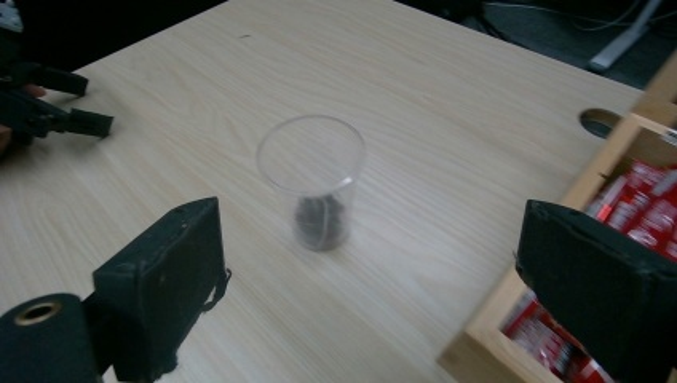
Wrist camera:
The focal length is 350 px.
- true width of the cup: 61 millimeters
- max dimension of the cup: 89 millimeters
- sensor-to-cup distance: 256 millimeters
